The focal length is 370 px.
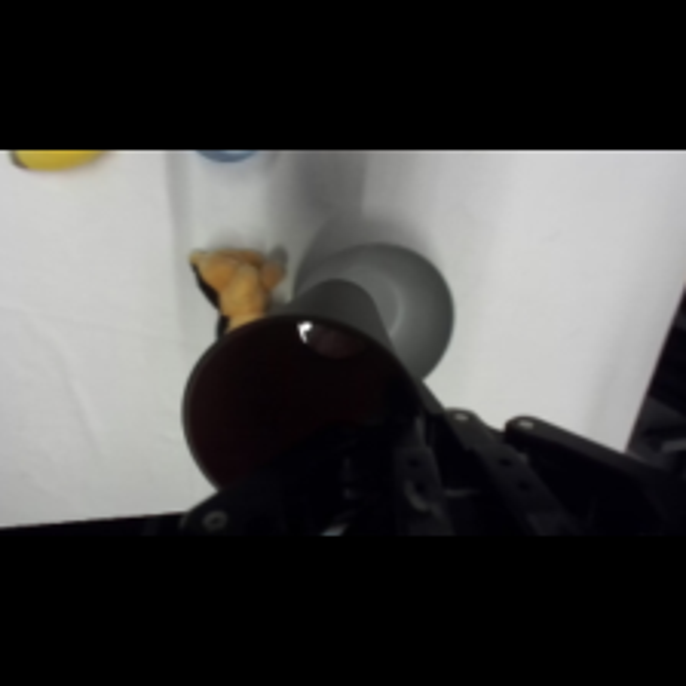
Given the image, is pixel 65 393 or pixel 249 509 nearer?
pixel 249 509

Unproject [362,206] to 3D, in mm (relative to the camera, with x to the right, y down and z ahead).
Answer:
(20, -152, 399)

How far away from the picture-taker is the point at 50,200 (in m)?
0.358

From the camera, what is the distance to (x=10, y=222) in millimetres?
360

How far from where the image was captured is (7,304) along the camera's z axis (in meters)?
0.386

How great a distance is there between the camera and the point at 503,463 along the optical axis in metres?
0.089

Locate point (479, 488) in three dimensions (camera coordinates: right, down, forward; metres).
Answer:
(0.033, 0.034, 0.090)

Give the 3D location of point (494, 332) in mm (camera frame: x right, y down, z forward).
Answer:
(194, -20, 479)

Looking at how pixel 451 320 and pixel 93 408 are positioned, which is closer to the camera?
pixel 451 320

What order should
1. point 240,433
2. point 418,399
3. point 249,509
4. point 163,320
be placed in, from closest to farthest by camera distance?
point 249,509
point 418,399
point 240,433
point 163,320

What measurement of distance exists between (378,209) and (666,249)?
37.6cm

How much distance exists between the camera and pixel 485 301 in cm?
46.1

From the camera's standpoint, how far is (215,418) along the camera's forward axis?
145 millimetres

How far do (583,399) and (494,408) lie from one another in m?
0.138

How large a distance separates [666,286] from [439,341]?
0.336 meters

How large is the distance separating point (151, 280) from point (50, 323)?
0.119 m

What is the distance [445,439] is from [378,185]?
1.132ft

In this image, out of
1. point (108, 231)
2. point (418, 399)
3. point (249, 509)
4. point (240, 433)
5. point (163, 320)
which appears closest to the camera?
point (249, 509)

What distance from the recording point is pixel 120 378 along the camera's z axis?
0.432 meters

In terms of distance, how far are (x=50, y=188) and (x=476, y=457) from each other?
44.7cm

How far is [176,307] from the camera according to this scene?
41.1 cm

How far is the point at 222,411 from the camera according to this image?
15.0 cm

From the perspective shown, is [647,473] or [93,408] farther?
[93,408]
